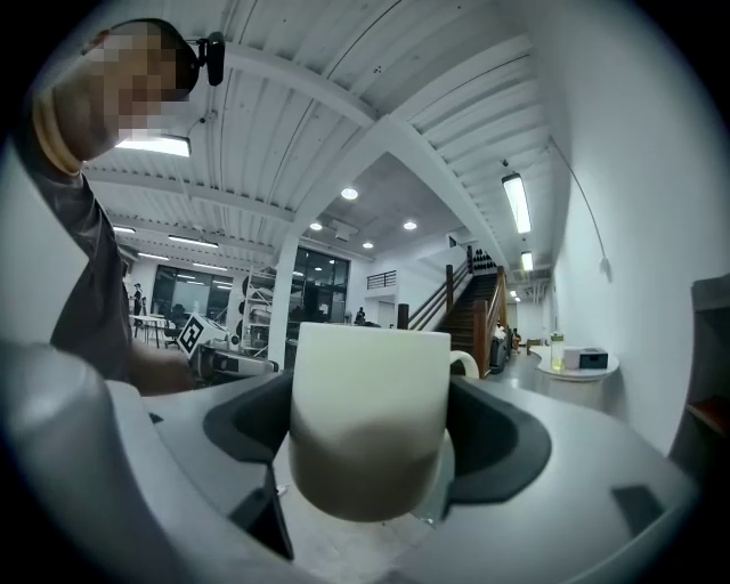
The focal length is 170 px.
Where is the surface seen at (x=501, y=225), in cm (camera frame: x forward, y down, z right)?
(235.3, -110.8, 222.7)

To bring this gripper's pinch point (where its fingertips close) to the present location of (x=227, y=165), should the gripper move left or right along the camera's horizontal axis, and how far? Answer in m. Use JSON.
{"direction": "left", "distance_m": 1.717}

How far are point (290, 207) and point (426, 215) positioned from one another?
5081 mm

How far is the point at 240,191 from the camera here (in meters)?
1.958

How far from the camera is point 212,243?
3.097 metres

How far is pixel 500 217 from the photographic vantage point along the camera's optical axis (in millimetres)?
2156

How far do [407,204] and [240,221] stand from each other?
194.90 inches

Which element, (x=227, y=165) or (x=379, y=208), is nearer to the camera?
(x=227, y=165)

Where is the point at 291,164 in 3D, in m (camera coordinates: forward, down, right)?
(1.613, -1.451, -0.878)

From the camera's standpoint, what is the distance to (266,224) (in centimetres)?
295.5

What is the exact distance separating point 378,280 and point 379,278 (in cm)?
8.1

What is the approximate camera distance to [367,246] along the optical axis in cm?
861.3

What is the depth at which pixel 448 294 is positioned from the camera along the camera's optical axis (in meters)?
4.434

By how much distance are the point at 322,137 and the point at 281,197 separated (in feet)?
4.111

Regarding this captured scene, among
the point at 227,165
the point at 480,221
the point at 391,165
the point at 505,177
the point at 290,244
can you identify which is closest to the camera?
the point at 505,177

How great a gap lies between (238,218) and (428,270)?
13.860 ft

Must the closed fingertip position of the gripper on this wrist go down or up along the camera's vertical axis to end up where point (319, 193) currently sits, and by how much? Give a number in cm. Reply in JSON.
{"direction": "up", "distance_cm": 124.3}

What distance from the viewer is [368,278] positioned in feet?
28.615

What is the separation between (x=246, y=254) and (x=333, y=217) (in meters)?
3.555

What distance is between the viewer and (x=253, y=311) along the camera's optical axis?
8.866ft

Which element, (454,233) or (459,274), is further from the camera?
(454,233)

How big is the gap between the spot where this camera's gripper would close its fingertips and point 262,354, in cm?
330.8

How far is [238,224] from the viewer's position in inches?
113.43

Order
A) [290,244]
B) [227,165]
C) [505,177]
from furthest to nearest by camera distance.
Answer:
[290,244]
[227,165]
[505,177]

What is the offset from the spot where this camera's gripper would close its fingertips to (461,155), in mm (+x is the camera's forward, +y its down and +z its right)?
(1227, -1416, 942)

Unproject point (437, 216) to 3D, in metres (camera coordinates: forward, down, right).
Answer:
(5.888, -2.821, 2.593)

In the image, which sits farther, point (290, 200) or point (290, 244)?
point (290, 244)
